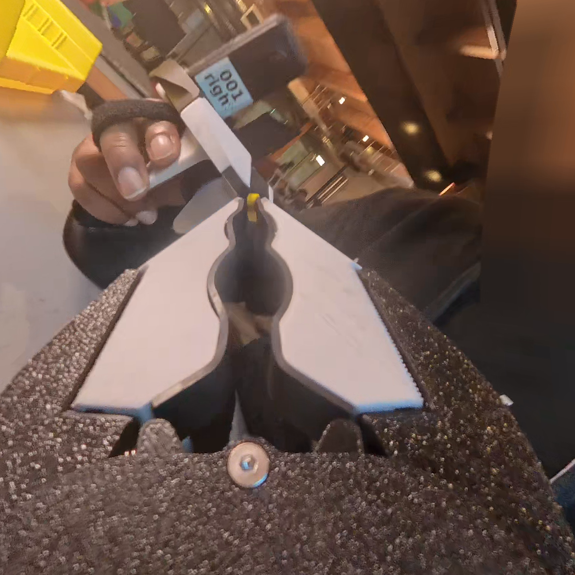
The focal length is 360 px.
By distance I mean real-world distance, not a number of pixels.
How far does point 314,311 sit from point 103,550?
0.181ft

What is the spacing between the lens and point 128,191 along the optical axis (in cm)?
16.7

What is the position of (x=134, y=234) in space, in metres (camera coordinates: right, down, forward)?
(-0.142, -0.051, 0.314)

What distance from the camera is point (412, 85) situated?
409.9 centimetres

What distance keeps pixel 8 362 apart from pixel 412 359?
0.190m

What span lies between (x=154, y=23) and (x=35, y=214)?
4.613 metres

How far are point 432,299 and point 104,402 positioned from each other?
0.937ft

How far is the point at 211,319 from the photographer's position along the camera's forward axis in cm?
8.2

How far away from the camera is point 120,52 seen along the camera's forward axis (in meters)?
1.073

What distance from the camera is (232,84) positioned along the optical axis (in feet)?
0.825

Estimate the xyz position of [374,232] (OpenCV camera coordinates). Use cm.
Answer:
(9.2, -6.3, 38.8)

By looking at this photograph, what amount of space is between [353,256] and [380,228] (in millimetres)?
42

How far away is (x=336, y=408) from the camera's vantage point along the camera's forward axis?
0.070 metres

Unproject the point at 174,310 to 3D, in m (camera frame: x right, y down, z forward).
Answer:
(-0.027, 0.005, 0.083)

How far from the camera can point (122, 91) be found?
0.574m

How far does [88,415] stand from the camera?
2.50 inches

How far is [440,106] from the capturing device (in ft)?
14.138

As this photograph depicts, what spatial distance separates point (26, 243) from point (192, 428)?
235 millimetres
